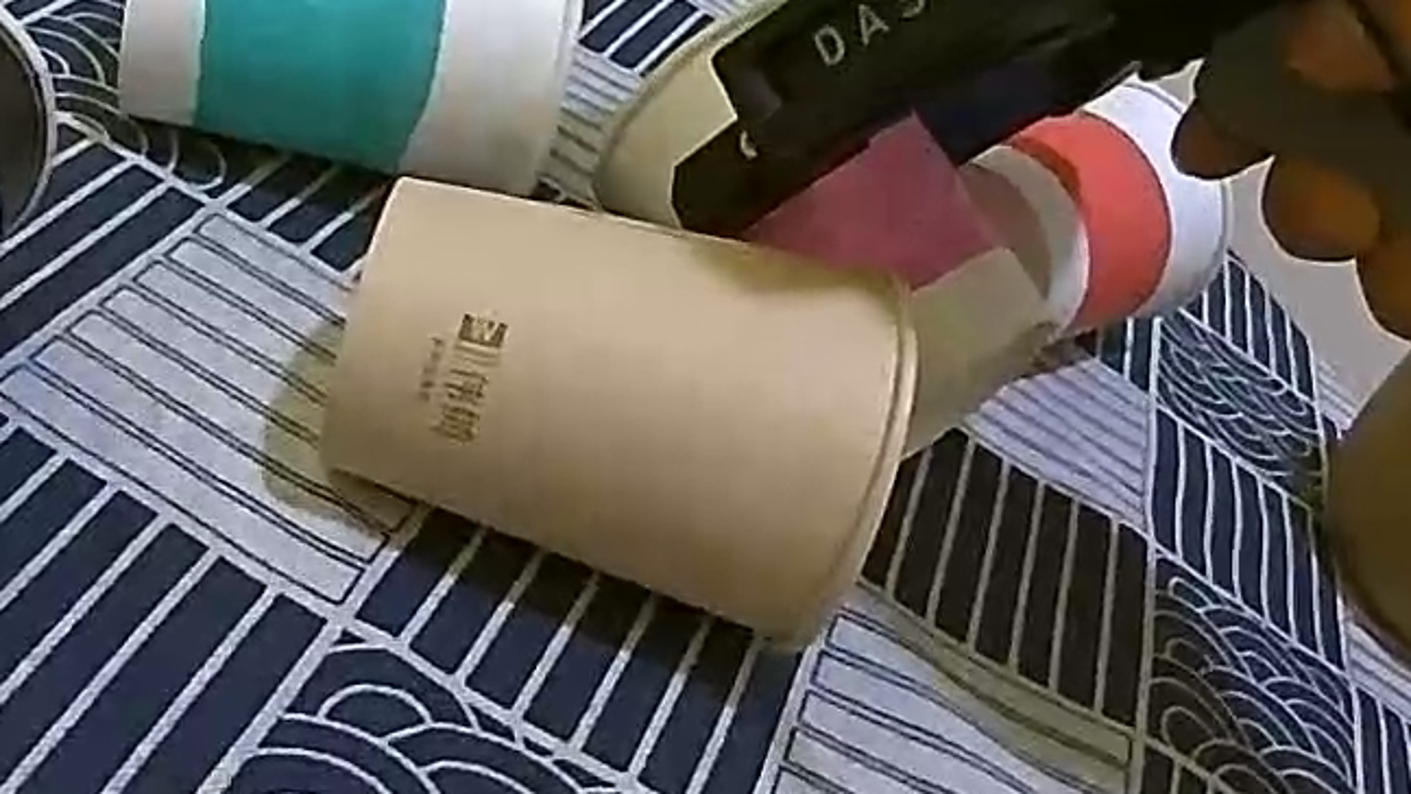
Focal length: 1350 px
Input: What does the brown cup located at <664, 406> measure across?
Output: 55 mm
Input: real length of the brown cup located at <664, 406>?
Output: 86 mm
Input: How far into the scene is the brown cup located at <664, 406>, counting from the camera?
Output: 204 mm
